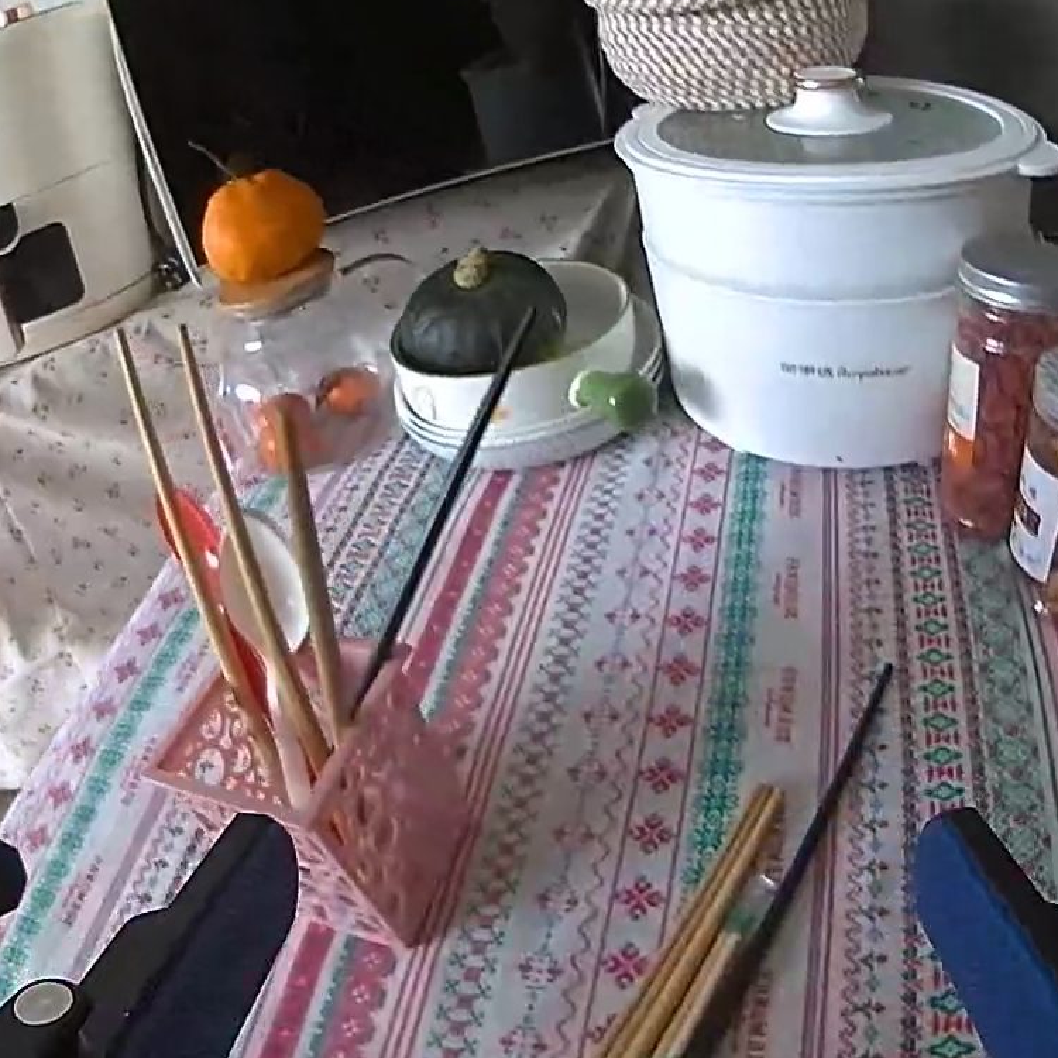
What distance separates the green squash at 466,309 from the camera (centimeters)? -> Approximately 47.4 centimeters
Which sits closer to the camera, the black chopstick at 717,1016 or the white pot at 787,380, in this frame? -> The black chopstick
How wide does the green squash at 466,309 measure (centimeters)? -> Approximately 9.7 centimeters
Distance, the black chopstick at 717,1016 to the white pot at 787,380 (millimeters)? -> Approximately 299 millimeters
